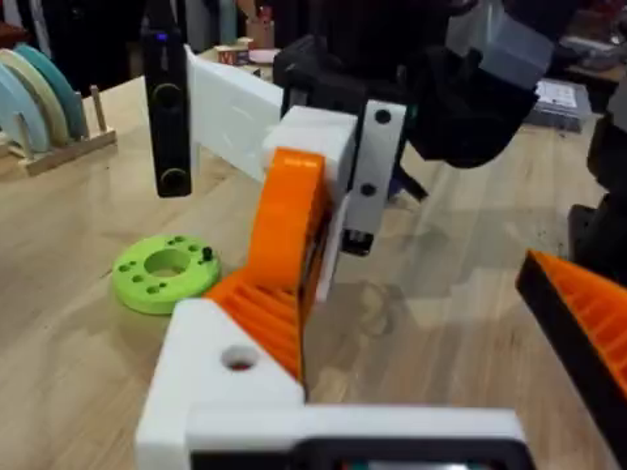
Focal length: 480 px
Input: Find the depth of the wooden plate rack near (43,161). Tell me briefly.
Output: Depth: 21.5 inches.
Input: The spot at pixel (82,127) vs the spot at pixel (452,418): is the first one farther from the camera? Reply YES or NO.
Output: YES
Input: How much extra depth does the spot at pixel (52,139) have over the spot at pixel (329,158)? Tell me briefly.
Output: Around 14.5 inches deeper.
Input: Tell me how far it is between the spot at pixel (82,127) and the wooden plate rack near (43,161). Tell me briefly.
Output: Approximately 2.5 inches.
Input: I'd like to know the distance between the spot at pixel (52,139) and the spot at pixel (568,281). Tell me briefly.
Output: About 22.4 inches apart.
